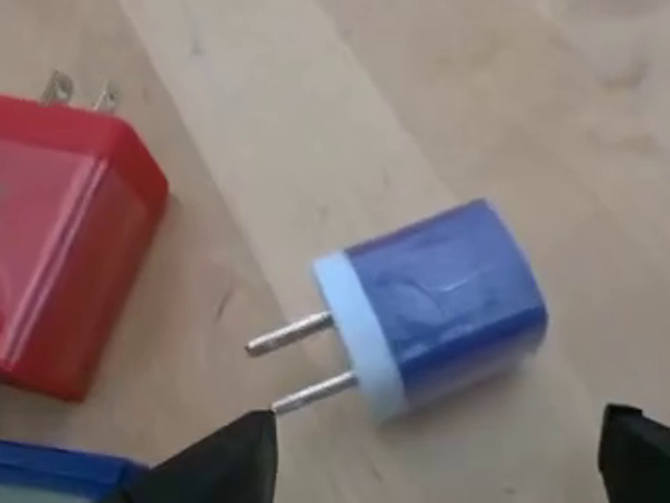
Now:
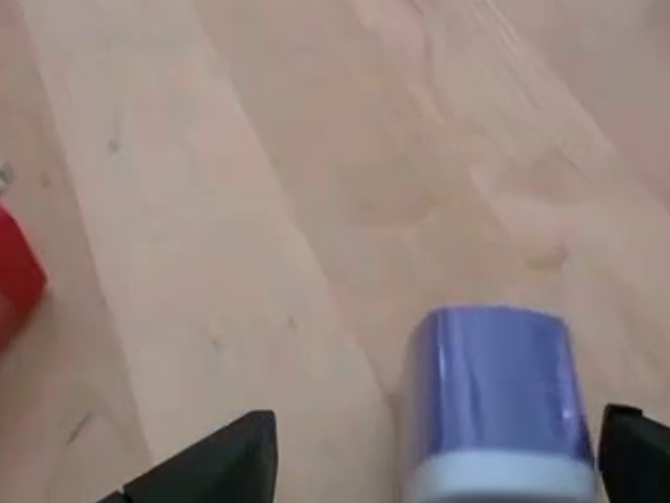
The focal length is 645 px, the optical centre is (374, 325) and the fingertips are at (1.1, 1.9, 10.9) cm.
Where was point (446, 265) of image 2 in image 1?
[522, 100]
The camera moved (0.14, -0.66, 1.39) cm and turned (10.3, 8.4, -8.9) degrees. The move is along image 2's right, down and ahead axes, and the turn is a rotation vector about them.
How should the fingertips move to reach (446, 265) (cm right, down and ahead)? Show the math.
Same point in image 1: (522, 100)
Lens distortion: small, but the point shifts too little to triangulate reliably
Depth by eye ≈ 15.3 cm
Right of the camera = (x - centre x) * depth / focal length = (446 - 374) * 15.3 / 645 = 1.7 cm
Down from the camera = (y - centre y) * depth / focal length = (265 - 325) * 15.3 / 645 = -1.4 cm
From the fingertips = (right, down, depth) - fingertips = (1.7, -1.4, 15.3) - (1.1, 1.9, 10.9) = (0.6, -3.3, 4.4) cm
Between the fingers? no
